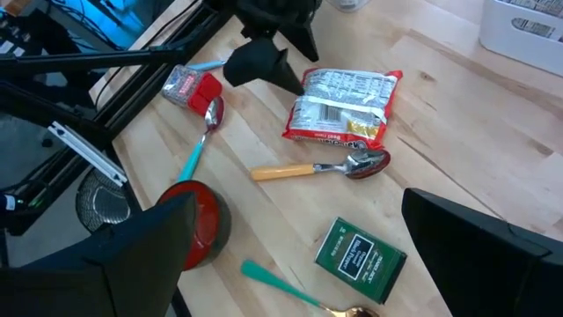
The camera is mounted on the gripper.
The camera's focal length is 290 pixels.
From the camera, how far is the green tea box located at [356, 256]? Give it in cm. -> The depth is 30.3 centimetres.
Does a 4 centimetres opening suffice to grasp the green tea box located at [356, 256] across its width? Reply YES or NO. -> NO
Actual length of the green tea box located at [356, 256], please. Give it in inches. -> I'd put the green tea box located at [356, 256] at 3.1 inches.
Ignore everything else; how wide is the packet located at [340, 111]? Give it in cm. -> Around 11.9 centimetres, I'd say.
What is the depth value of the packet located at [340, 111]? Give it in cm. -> It's 35.6 centimetres away.
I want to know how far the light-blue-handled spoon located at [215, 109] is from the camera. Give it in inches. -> Approximately 18.5 inches.
